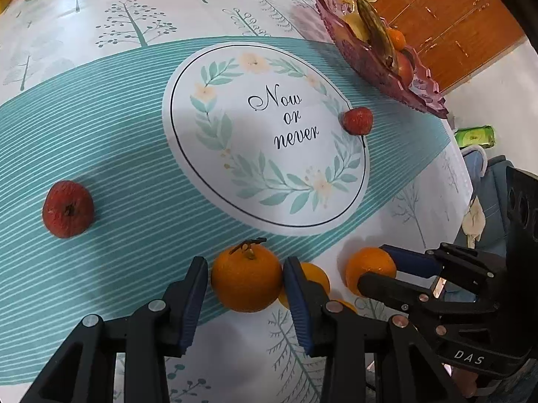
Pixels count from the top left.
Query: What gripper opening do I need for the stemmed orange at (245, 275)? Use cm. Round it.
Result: 4 centimeters.
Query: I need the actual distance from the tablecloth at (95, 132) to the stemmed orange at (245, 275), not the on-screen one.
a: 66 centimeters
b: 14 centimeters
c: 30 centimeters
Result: b
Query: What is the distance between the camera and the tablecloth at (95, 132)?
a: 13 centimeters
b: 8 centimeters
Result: a
